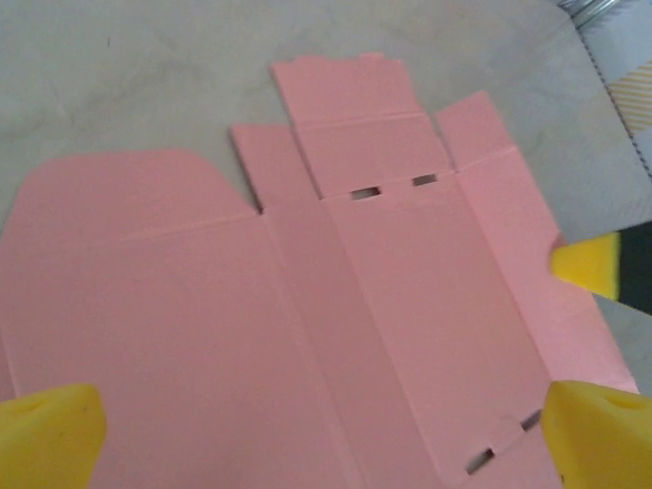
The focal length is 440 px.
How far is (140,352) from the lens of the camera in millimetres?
150

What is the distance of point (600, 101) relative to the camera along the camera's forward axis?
1.825ft

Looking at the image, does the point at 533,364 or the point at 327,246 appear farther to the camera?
the point at 533,364

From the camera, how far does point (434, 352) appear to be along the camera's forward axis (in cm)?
22.8

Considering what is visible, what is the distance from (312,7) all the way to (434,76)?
0.370 feet

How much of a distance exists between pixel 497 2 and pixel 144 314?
510 mm

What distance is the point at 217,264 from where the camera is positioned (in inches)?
7.04

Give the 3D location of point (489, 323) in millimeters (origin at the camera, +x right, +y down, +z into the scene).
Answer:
(95, 46, 257)

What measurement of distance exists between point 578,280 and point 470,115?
11.7cm

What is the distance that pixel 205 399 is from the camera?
0.514 ft

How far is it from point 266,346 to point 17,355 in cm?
8.4

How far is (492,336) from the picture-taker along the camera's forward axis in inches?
10.04

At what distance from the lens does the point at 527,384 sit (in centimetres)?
25.8

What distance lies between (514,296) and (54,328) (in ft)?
0.767

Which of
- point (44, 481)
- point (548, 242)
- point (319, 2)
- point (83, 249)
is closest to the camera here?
point (44, 481)

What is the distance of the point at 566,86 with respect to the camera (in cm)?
50.6

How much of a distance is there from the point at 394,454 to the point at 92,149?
17.9 centimetres

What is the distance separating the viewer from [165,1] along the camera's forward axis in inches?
8.50

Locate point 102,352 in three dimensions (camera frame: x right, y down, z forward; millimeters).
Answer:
(-74, 36, 144)

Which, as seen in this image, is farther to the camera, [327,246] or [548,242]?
[548,242]

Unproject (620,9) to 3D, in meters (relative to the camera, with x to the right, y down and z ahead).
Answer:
(0.432, -0.345, 0.641)

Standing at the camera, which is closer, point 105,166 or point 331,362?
point 105,166

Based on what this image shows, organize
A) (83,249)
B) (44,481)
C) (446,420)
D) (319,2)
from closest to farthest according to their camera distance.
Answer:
1. (44,481)
2. (83,249)
3. (446,420)
4. (319,2)
